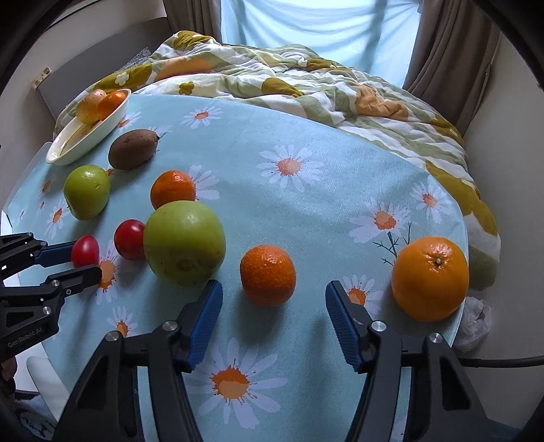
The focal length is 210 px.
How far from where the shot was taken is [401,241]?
0.151m

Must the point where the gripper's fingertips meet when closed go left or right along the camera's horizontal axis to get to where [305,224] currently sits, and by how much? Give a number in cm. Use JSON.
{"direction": "right", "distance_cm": 2.4}

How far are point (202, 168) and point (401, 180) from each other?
0.202 meters

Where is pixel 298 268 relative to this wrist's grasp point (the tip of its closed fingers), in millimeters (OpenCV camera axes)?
(17, -11, 13)

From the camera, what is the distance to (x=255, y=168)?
18.4cm

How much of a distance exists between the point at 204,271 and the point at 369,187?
0.158 meters

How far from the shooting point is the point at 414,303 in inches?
3.93

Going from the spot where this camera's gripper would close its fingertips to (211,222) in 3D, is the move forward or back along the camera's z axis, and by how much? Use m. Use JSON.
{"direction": "back", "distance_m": 0.018}

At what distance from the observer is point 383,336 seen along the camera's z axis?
0.218 feet

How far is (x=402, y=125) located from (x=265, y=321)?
29.02 inches

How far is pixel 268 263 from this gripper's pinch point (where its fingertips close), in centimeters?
2.8

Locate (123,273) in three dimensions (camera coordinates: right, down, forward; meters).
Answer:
(-0.120, 0.034, 0.135)

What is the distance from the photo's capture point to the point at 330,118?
49.9 centimetres

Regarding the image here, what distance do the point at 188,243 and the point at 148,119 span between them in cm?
26.5

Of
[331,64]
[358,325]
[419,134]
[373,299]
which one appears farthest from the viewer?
[331,64]

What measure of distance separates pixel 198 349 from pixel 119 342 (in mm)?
34

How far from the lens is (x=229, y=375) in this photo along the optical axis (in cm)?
10.7

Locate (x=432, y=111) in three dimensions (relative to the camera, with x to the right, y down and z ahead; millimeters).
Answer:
(741, -561, 629)

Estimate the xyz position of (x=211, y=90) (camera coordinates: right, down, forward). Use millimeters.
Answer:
(-216, -500, 587)

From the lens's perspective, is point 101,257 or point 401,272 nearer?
point 401,272

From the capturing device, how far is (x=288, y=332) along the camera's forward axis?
12.2 cm

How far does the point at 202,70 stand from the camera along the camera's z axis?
26.26 inches

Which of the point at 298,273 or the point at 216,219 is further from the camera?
the point at 298,273

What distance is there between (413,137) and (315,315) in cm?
69.0

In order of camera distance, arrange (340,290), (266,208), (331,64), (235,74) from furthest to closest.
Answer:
(331,64), (235,74), (266,208), (340,290)

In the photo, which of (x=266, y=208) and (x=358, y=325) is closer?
(x=358, y=325)

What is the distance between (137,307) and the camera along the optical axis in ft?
0.407
